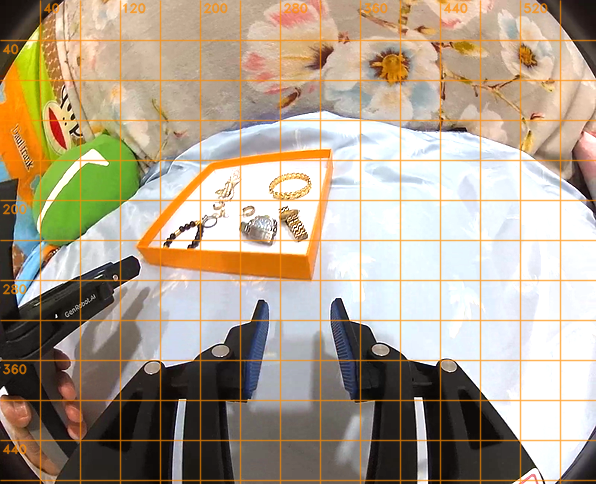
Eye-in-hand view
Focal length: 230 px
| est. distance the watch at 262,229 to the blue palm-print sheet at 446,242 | 18.4 centimeters |
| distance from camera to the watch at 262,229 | 22.6 centimeters |
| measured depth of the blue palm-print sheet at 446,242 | 19.4 centimeters |
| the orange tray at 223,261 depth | 19.8 centimeters |
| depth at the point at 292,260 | 17.8 centimeters |
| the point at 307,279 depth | 19.0 centimeters |
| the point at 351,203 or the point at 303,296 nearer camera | the point at 303,296 |
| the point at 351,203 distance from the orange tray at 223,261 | 15.9 centimeters |
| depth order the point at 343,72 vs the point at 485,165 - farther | the point at 343,72 |
